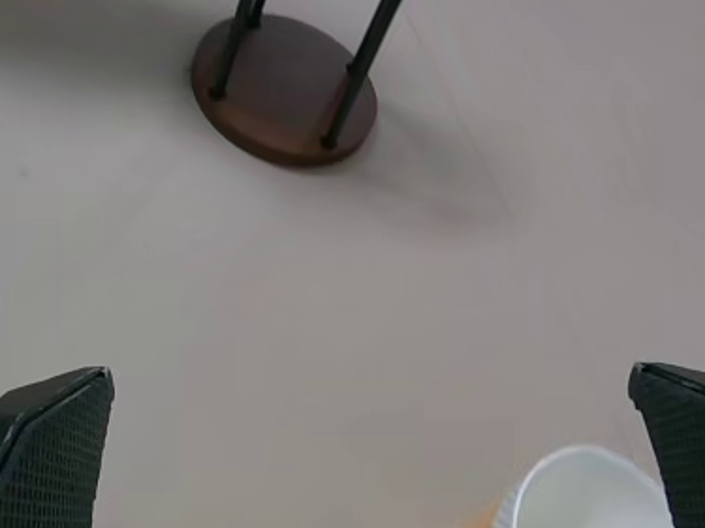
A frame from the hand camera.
How far apart are the point at x=470, y=226 and the point at x=10, y=247 in real space, point to point? No need to be exact.

240 mm

quick q: the point at x=17, y=264 under 200 mm from the cam? True or false?

false

How far from the point at x=440, y=134 is the point at x=313, y=401? No need to be exact.

199 mm

Tell me the distance from the camera to the point at x=440, y=134. No need to be exact.

452 mm

